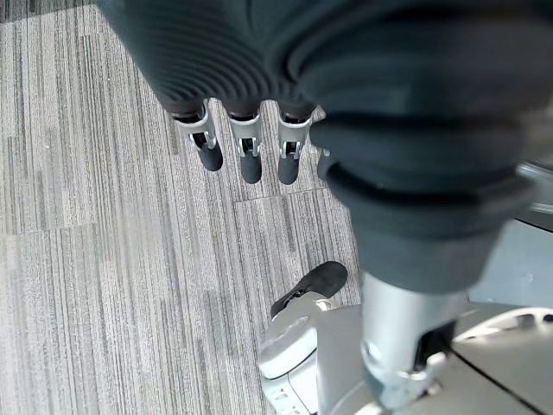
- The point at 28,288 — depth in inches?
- Estimated at 21 inches.
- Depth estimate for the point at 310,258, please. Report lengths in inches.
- Depth: 22 inches.
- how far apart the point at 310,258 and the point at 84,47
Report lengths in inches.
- I'd say 26 inches.
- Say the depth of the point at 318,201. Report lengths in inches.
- Around 22 inches.
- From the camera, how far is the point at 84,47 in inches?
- About 23 inches from the camera.
